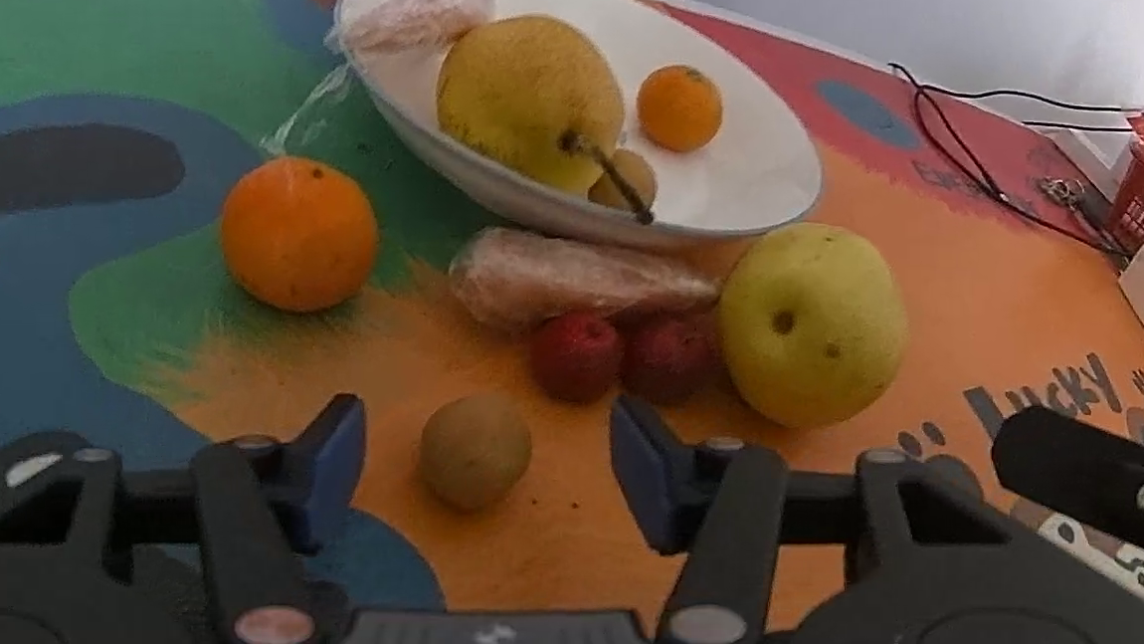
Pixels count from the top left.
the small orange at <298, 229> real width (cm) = 4.2
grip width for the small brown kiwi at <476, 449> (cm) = 2.6
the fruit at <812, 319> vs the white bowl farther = white bowl
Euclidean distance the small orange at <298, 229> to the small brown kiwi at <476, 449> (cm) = 6.8
